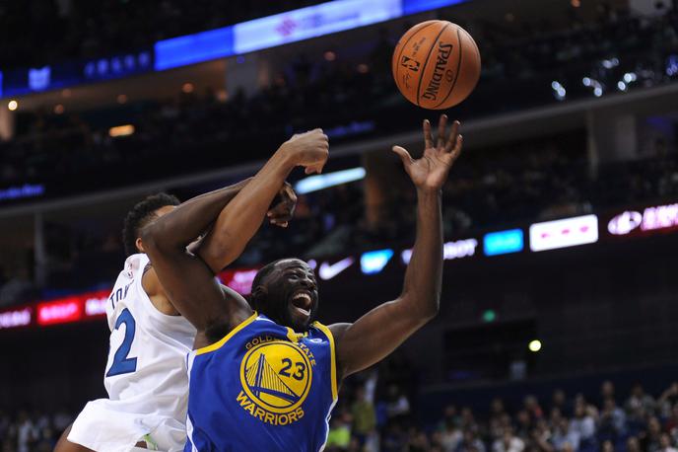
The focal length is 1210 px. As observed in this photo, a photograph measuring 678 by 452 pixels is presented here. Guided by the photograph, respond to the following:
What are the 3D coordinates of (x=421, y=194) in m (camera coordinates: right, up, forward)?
(0.28, 0.10, 4.06)

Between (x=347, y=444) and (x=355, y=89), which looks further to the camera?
(x=355, y=89)

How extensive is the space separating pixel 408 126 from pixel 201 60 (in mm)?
7644

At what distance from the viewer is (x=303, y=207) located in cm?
2877

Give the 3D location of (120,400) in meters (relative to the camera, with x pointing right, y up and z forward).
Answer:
(-0.91, -0.72, 5.02)

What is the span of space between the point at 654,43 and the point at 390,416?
8569 mm

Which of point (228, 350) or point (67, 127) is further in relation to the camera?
point (67, 127)

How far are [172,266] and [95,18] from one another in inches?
1250

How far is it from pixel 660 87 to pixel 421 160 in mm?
20191

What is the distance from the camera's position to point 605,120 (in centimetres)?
2575

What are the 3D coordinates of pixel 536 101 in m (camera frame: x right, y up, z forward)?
(4.05, 2.56, 24.73)

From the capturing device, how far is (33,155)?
31.3 metres

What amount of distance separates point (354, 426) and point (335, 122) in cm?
855

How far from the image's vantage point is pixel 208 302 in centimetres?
419

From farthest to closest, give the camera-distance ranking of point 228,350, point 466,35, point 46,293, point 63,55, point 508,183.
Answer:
point 63,55
point 46,293
point 508,183
point 466,35
point 228,350

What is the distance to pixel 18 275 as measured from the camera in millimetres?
32875

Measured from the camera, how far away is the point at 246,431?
4098 millimetres

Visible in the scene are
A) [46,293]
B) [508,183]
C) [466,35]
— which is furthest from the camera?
[46,293]

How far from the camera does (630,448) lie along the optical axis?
1563 centimetres

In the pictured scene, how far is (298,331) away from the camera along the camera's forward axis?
14.3 feet

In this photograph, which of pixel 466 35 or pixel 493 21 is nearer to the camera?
pixel 466 35

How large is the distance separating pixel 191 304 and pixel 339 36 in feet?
87.6

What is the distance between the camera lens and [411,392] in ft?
75.6
